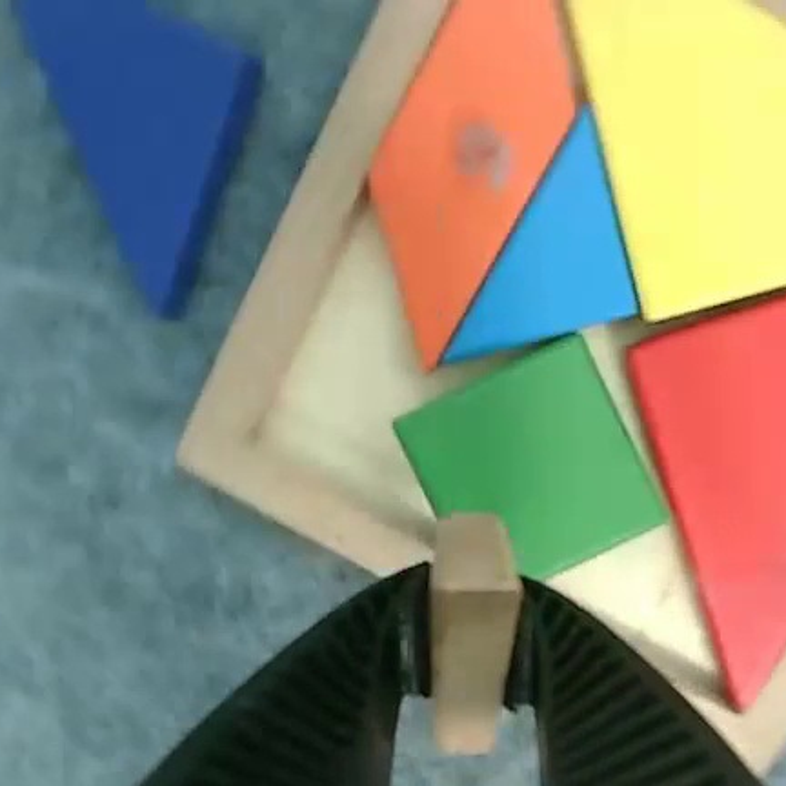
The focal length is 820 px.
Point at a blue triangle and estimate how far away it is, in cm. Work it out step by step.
Position in the image: (142, 128)
Edges: (82, 164), (261, 84)
Size in pixels = √((261 − 82)² + (164 − 84)²) = 196 px
Actual size ≈ 3.3 cm
Distance from the camera = focal length × actual size ÷ size in pixels = 820 × 3.3 ÷ 196 = 13.8 cm
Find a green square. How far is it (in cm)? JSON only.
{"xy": [530, 453], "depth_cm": 14.1}
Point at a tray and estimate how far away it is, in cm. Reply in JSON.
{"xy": [282, 301], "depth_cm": 14.2}
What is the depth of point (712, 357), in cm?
13.5
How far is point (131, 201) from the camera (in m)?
0.14
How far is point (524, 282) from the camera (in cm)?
13.6
